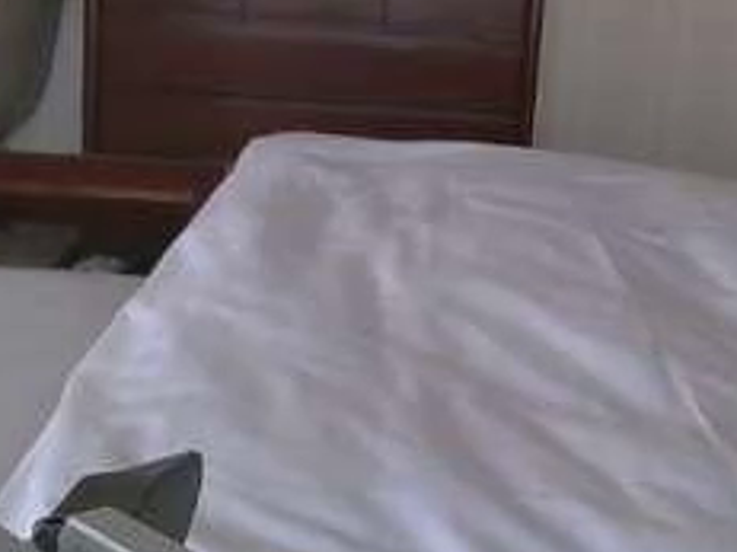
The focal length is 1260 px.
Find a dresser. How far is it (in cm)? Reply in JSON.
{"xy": [231, 36], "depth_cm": 315.9}
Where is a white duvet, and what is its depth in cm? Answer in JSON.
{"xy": [441, 362], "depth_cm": 92.1}
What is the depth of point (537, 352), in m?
0.94
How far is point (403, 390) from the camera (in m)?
0.85
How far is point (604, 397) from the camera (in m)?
0.86
